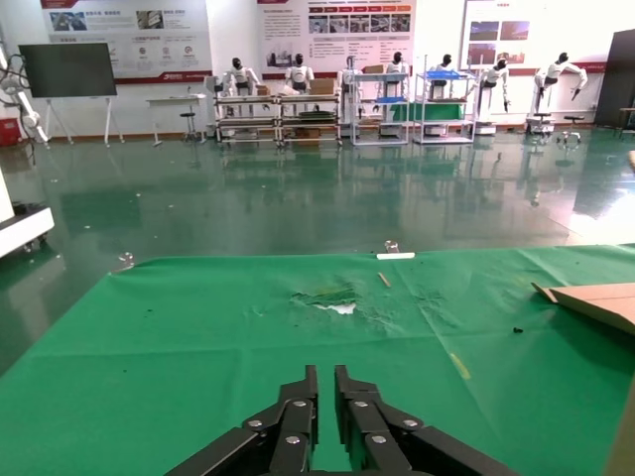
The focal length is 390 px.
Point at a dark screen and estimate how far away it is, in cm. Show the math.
Pixel: (68, 69)
Edges: (26, 72), (112, 69)
Span in the image = sqrt((112 - 26)^2 + (72 - 69)^2) = 86 px
Actual span ≈ 104.2 cm
Distance = focal length * actual span / span in the image = 390 * 104.2 / 86 = 472.5 cm
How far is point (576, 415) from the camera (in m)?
0.384
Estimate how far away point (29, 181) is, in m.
3.752
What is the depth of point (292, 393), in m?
0.147
